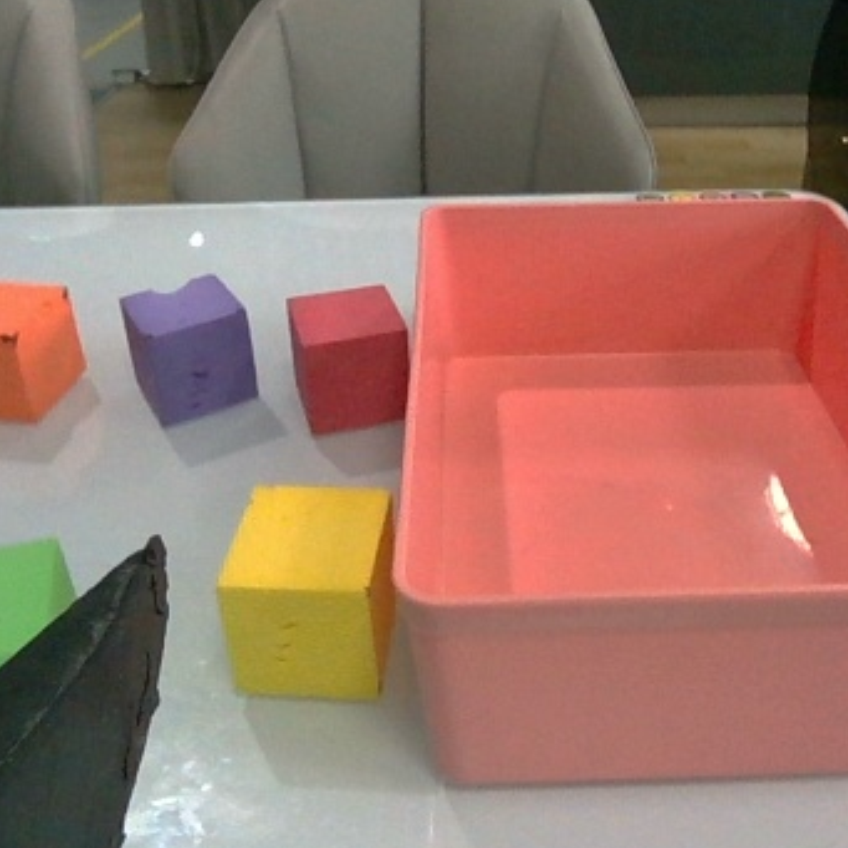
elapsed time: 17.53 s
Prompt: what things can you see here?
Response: there are some coloured blocks and an empty plastic bin on a shiny table, with chairs behind it and a dark gripper finger at the edge.

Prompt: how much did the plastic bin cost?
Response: i can't tell what the bin cost from a photo.

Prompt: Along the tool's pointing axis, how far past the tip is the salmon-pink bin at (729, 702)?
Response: 16.1 cm

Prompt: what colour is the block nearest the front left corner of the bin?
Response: yellow

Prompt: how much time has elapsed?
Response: 17.53 s

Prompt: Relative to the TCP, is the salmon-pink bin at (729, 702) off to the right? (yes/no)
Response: yes

